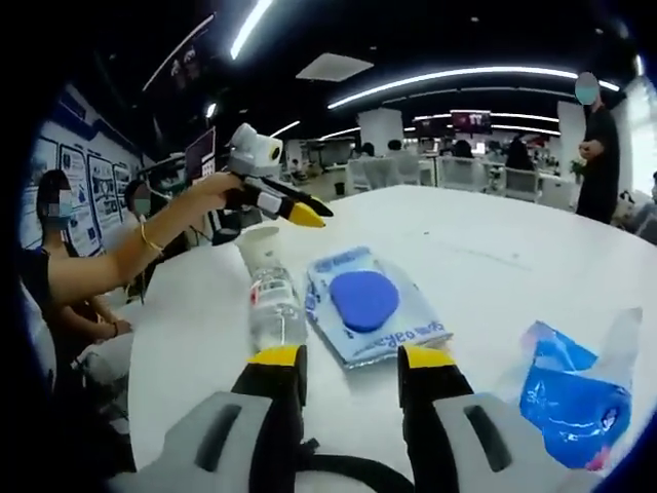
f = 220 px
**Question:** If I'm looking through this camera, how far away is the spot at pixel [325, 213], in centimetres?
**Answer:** 36.5 cm

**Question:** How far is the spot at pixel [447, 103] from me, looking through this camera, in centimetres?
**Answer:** 375.8 cm

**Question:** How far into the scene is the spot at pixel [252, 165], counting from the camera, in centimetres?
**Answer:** 27.5 cm

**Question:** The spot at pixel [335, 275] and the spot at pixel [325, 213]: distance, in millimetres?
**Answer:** 114 mm

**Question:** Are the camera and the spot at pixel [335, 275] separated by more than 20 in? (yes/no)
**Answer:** No

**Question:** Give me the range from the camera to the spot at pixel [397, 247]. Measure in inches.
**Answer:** 16.4 in

